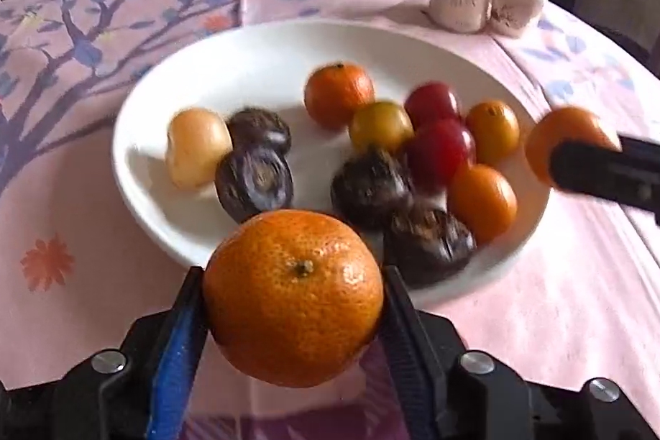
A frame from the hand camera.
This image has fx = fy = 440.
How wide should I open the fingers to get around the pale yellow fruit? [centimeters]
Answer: 3.2
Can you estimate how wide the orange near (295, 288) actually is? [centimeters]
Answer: 4.4
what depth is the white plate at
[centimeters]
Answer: 32.4
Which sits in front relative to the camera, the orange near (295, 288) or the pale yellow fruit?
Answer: orange
